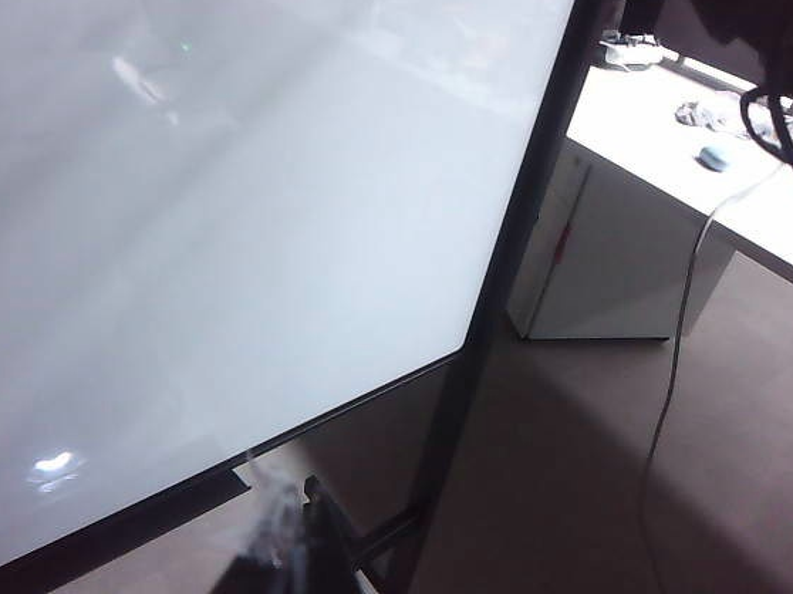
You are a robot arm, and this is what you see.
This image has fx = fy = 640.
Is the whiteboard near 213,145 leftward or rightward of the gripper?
Left!
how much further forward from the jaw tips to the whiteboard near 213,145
33.0 centimetres from the fingertips.
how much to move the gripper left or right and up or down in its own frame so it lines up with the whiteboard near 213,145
Go 9.0 centimetres left and 6.0 centimetres down.
